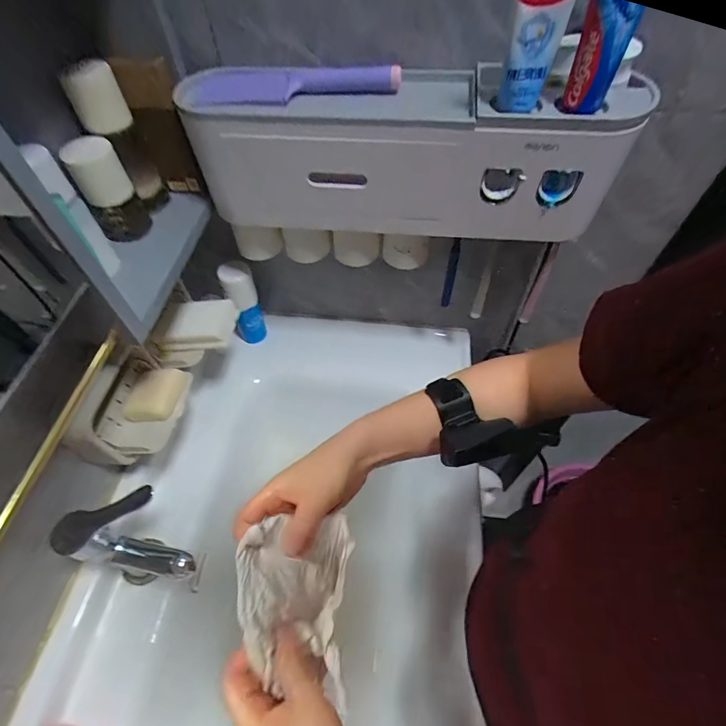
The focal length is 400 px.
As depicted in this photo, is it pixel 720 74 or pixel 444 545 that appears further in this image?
pixel 444 545

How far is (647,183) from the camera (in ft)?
1.67

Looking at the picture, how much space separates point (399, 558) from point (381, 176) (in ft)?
1.69

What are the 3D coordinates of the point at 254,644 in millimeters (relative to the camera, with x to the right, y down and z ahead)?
(-79, 205, 284)

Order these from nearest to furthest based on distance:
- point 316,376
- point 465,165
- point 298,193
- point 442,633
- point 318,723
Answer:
point 318,723
point 465,165
point 298,193
point 442,633
point 316,376

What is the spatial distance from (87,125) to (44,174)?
9.3 cm

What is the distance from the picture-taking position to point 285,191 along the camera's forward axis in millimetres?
466

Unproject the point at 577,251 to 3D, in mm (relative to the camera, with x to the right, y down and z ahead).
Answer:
(306, -159, 588)

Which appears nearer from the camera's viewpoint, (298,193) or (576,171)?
(576,171)

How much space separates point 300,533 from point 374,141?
36.9 centimetres

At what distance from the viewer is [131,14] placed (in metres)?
0.39

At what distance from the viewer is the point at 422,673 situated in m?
0.52

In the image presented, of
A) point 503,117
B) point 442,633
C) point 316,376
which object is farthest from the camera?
point 316,376

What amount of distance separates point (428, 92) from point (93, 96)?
33.7 centimetres

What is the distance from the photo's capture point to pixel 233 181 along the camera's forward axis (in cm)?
46.1

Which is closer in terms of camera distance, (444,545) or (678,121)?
(678,121)

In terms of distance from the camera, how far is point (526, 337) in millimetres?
735

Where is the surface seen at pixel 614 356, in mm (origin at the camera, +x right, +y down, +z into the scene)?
(192, -4, 311)

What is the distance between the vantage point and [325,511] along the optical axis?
335 mm

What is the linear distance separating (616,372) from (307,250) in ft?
1.31

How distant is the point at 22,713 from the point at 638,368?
688 mm

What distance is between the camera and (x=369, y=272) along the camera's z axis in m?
0.64

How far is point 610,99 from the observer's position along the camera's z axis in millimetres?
381
